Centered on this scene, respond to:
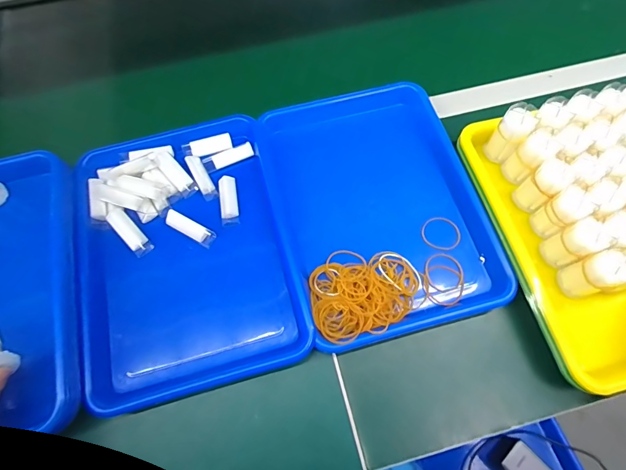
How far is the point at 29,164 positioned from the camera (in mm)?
473

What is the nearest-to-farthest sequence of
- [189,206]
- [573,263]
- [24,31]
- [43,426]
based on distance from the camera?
[43,426] → [573,263] → [189,206] → [24,31]

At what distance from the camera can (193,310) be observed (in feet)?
1.449

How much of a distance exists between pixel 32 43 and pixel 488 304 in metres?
0.859

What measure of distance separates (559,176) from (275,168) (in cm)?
33.5

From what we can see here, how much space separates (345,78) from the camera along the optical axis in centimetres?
74.3

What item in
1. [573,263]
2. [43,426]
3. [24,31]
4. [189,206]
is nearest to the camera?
[43,426]

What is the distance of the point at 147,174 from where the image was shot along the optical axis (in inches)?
18.94

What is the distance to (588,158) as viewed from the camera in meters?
0.398

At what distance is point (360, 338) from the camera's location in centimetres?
39.2

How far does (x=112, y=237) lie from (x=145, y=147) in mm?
133

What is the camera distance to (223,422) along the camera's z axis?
40.3 centimetres

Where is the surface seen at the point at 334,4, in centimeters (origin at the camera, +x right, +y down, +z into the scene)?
(8.0, -84.5, 131.9)

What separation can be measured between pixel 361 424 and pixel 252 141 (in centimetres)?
37.5

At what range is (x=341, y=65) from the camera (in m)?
0.722

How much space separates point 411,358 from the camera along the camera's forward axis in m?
0.419

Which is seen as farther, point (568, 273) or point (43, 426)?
point (568, 273)

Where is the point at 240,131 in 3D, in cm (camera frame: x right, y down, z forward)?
(-10.0, -14.2, 49.6)

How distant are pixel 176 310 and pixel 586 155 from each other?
513 millimetres

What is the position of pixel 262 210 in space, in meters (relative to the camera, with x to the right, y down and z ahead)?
(-0.066, -0.032, 0.468)

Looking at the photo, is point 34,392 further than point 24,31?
No

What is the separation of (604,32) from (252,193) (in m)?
0.719
